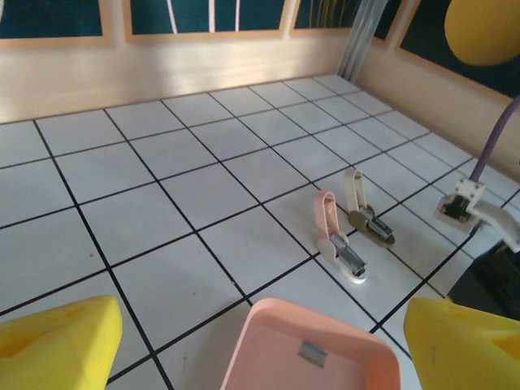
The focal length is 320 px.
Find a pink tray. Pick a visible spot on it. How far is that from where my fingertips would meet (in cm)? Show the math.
Where the fingertips would meet: at (263, 313), depth ≈ 9.4 cm
Pink tray: at (268, 341), depth ≈ 29.5 cm
Ahead = object depth - fingertip depth = 29.5 - 9.4 = 20.1 cm
Right of the fingertips ≈ 0.8 cm
Down from the fingertips ≈ 10.0 cm
Total distance = √(ahead² + right² + down²) = √(20.1² + 0.8² + 10.0²) = 22.5 cm
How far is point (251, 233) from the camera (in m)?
0.39
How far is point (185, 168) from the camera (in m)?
0.46
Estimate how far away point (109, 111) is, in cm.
52.1
